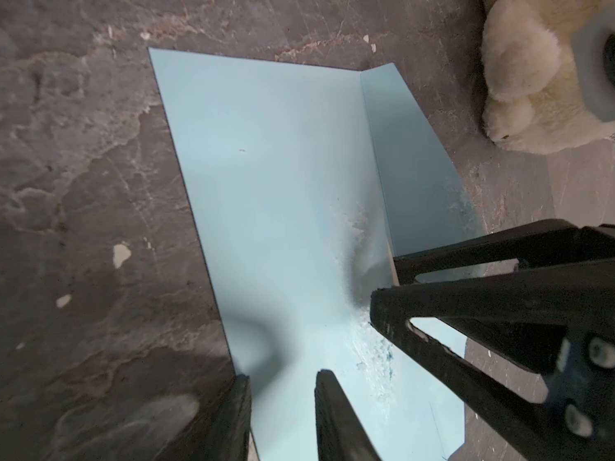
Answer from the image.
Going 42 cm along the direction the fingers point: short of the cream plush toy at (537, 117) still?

no

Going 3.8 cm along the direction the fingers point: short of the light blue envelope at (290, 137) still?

yes

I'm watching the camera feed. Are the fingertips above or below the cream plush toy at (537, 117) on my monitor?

below

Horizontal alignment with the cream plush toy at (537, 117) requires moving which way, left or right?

right

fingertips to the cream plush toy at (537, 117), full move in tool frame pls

right: 23.5 cm, up: 6.4 cm, forward: 20.4 cm

